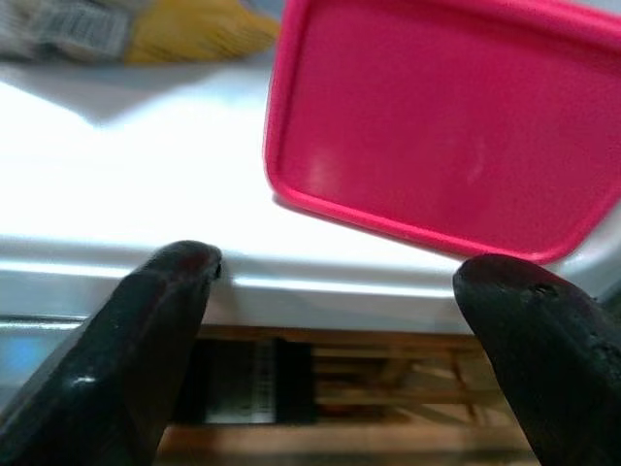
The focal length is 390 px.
[request] I want to know how far the red lid at <445, 126> is from the camera.
Options: 1.0 centimeters | 2.2 centimeters | 4.6 centimeters | 9.5 centimeters
[reply] 9.5 centimeters
[request] I want to know how far the spot at <67, 31> is from the camera.
Options: 25.1 centimeters | 14.4 centimeters
[reply] 14.4 centimeters
[request] I want to know how far the spot at <134, 16> is from the camera.
Options: 15.3 centimeters | 29.5 centimeters | 4.1 centimeters | 8.0 centimeters
[reply] 15.3 centimeters
